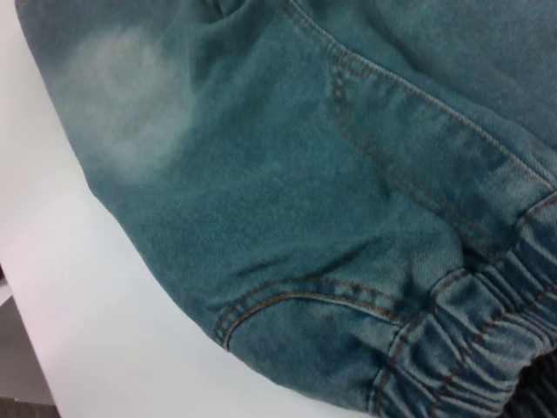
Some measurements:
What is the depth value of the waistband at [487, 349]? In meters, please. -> In camera coordinates, the waistband at [487, 349] has a depth of 0.219 m.
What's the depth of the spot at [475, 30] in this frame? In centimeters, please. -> Along the camera's viewing axis, the spot at [475, 30] is 26.9 cm out.
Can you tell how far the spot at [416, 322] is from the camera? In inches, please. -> The z-distance from the camera to the spot at [416, 322] is 9.3 in.
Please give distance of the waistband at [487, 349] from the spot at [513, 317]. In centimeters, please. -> The distance of the waistband at [487, 349] from the spot at [513, 317] is about 1.7 cm.
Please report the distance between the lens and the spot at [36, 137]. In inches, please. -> In this image, the depth of the spot at [36, 137] is roughly 16.1 in.
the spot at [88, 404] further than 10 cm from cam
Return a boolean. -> True
